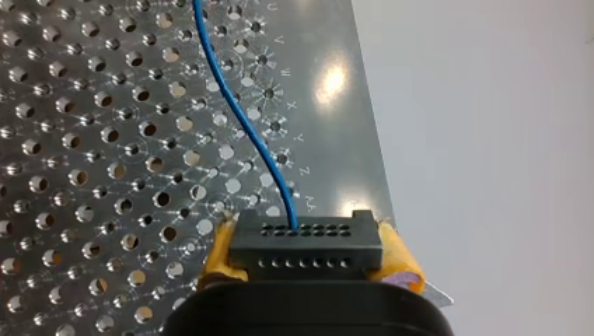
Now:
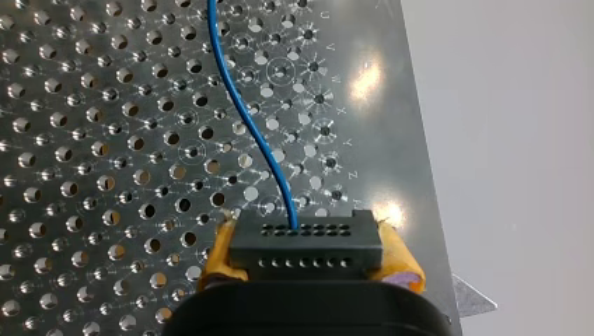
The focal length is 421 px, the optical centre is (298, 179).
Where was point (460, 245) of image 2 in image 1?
[415, 241]
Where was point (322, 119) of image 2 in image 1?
[273, 115]
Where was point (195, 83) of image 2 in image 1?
[135, 77]
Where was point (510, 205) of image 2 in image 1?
[464, 199]
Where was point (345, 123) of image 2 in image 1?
[295, 118]
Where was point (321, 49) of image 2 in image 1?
[269, 42]
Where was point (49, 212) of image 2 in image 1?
out of view
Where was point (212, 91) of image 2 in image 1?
[153, 85]
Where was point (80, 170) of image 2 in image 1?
[10, 170]
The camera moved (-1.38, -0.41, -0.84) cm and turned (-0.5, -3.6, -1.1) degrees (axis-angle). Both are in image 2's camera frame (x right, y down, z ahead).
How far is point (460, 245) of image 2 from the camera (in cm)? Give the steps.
Match in image 1: (415, 241)
Lens distortion: small
Without the rotation = (415, 241) rotated by (0.5, 3.6, 1.1) degrees = (443, 241)
Shift in x = 443 - 460 = -17 px
Pixels from centre = 443 - 298 = 145 px
Depth = (focal length × move right - pixels from centre × move ahead) / shift = (421 × (-1.38) - 145 × (-0.84)) / (-17) = (-580.98 - (-121.8)) / (-17) = -459.18 / (-17) = 27.0 cm
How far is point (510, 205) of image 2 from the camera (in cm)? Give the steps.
Match in image 1: (464, 199)
Lens distortion: small
Without the rotation = (464, 199) rotated by (0.5, 3.6, 1.1) degrees = (495, 199)
Shift in x = 495 - 510 = -15 px
Pixels from centre = 495 - 298 = 197 px
Depth = (focal length × move right - pixels from centre × move ahead) / shift = (421 × (-1.38) - 197 × (-0.84)) / (-15) = (-580.98 - (-165.48)) / (-15) = -415.5 / (-15) = 27.7 cm
